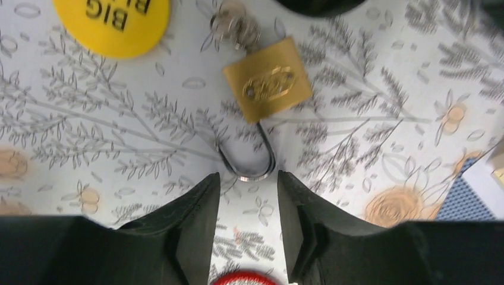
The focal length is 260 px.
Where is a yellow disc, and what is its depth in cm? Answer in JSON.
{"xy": [117, 27], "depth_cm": 11.6}
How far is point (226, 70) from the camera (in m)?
0.122
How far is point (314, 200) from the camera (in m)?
0.097
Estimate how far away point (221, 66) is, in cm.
13.0
